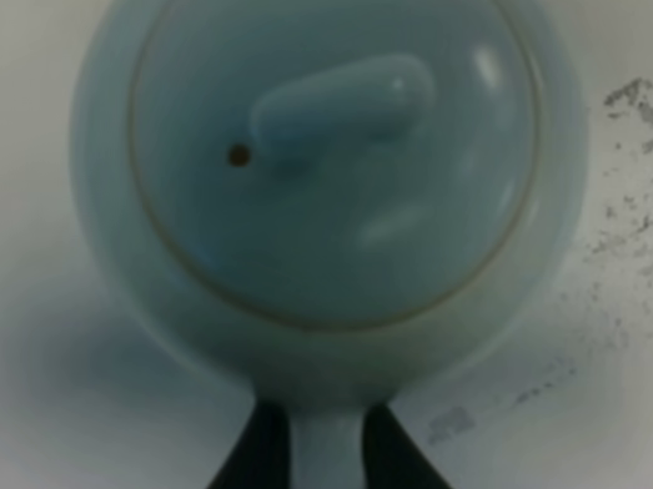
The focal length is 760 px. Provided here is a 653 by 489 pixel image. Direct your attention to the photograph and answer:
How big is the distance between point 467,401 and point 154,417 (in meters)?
0.08

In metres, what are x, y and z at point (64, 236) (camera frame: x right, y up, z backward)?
(-0.066, 0.002, -0.189)

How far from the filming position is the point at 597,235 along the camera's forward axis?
0.625ft

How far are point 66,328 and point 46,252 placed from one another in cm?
2.0

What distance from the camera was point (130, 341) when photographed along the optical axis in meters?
0.19

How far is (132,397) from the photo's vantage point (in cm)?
19.1

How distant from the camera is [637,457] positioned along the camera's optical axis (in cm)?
19.5

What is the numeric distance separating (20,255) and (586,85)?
5.76 inches

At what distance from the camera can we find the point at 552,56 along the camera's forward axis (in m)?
0.18

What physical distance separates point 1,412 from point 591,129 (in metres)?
0.16

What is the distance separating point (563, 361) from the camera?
0.19 meters

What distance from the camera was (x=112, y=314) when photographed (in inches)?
7.46

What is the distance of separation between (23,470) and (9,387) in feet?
0.07

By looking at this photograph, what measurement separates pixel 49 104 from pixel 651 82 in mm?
149

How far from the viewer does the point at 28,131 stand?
189 mm

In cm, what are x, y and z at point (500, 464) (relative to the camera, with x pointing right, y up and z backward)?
(4.3, -5.5, -19.5)

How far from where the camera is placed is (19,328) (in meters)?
0.19

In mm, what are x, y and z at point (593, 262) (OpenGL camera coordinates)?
(66, -4, -191)
